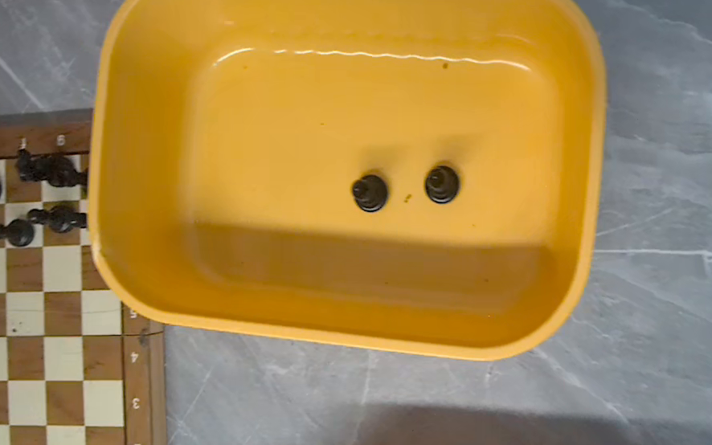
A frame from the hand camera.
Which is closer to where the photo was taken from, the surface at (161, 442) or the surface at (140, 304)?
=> The surface at (140, 304)
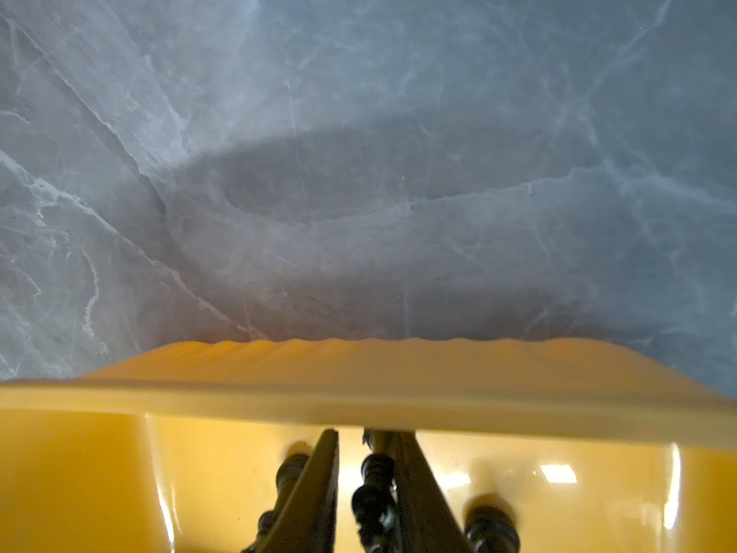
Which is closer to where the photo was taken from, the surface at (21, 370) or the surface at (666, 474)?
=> The surface at (666, 474)
